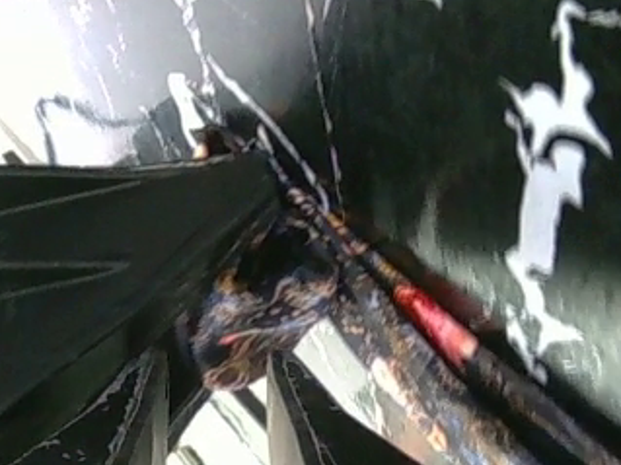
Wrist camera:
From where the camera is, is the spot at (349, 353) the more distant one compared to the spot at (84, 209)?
Yes.
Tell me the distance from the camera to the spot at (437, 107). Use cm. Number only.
10.2
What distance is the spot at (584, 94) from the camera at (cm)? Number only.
8.1
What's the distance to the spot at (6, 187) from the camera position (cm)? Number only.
14.4
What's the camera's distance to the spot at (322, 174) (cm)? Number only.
14.3
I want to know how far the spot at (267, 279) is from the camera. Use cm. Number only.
15.2
